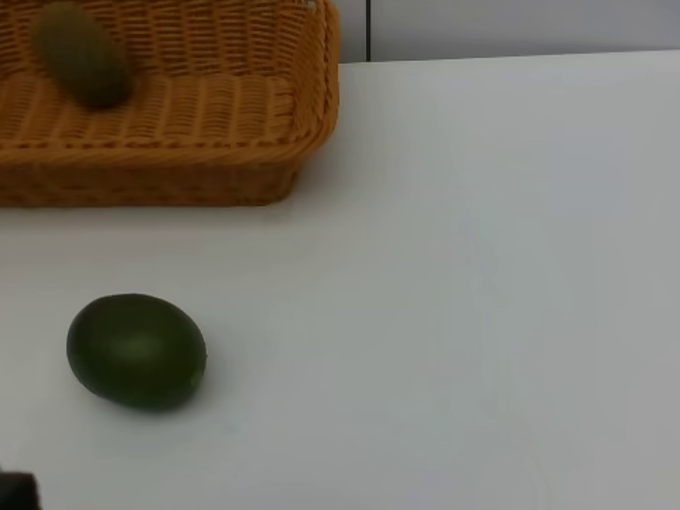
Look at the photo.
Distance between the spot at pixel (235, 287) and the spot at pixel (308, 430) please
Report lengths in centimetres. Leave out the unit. 11.3
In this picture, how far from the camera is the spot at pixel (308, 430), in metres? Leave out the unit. 0.447
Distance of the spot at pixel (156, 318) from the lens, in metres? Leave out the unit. 0.438
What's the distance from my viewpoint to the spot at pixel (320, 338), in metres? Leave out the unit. 0.490
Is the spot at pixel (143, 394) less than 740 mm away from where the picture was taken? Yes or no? Yes
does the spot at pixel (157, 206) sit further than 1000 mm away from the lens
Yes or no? No
